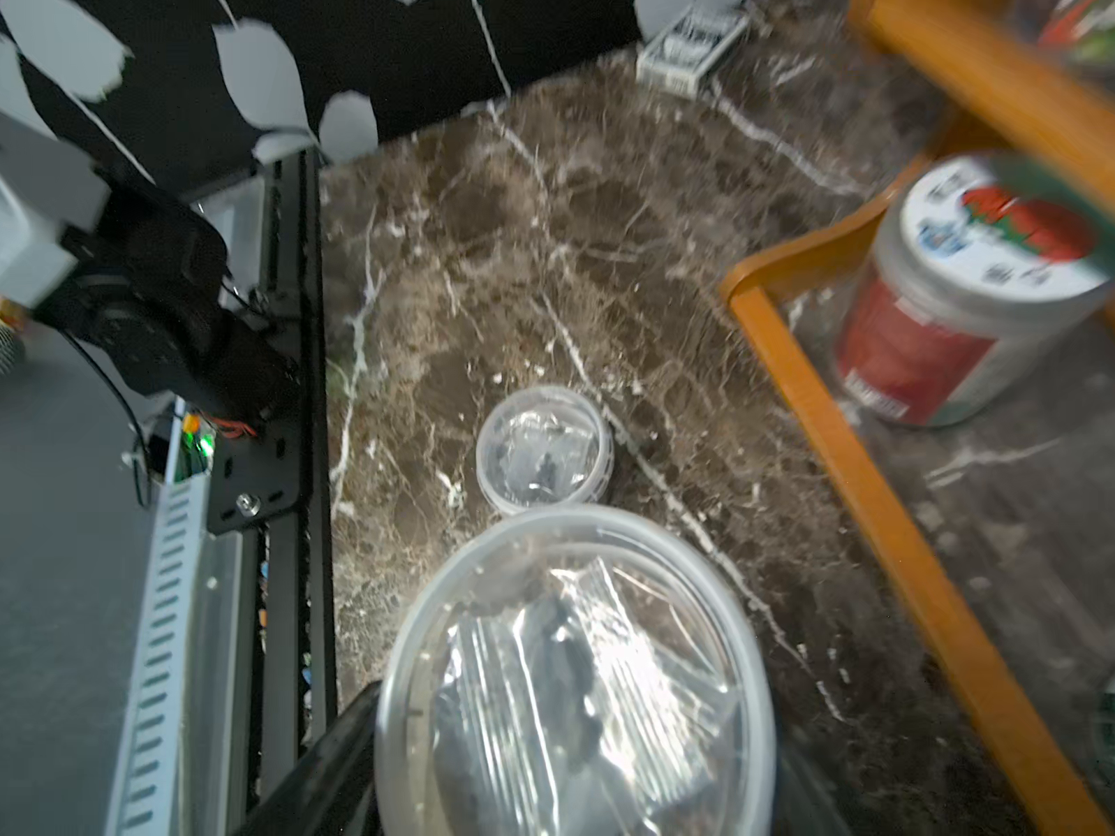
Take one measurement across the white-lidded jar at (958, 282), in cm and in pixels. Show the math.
Actual span: about 8.4 cm
Endpoints: (890, 208), (1033, 364)
Apparent span = sqrt((1033 - 890)^2 + (364 - 208)^2) = 212 px
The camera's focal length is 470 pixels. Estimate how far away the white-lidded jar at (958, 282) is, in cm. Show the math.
Depth = focal length * actual span / apparent span = 470 * 8.4 / 212 = 18.6 cm
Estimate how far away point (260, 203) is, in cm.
48.4
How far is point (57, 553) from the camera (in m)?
0.338
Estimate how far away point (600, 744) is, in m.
0.082
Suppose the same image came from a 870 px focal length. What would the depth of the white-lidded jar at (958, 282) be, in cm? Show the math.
Depth = focal length * actual span / apparent span = 870 * 8.4 / 212 = 34.5 cm
